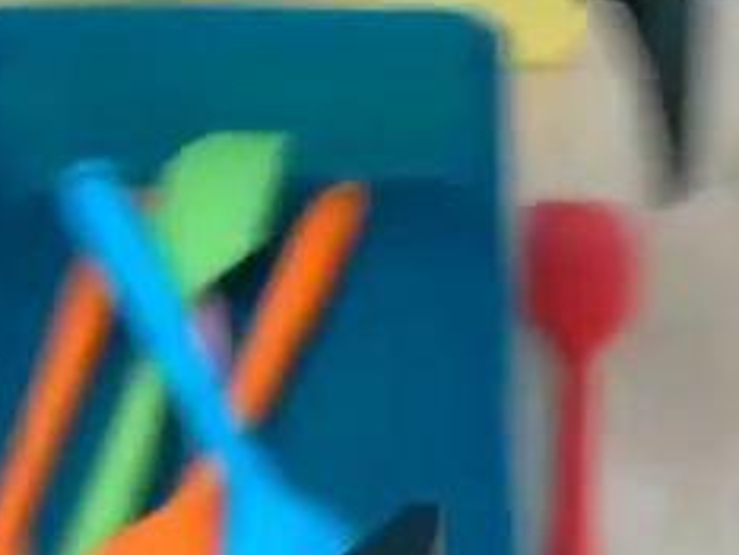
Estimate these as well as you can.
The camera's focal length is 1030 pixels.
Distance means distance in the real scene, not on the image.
The estimated distance from the spot at (x=616, y=429) to the spot at (x=512, y=312) is 5.5 centimetres.
Seen from the camera, the spot at (x=477, y=369) lies at a depth of 32.8 centimetres.
From the viewpoint of this photo, the spot at (x=493, y=537) is 28.8 centimetres away.
As the crow flies, the spot at (x=477, y=369) to the spot at (x=451, y=134) is 9.0 centimetres.
From where the picture was taken, the spot at (x=182, y=93) is about 36.9 centimetres away.
The range from the camera to the spot at (x=512, y=312) is 34.2 centimetres.
The distance from the camera to the spot at (x=616, y=429) is 31.2 centimetres.
The segment joining the spot at (x=493, y=537) and the spot at (x=191, y=169) has a length of 16.7 centimetres.
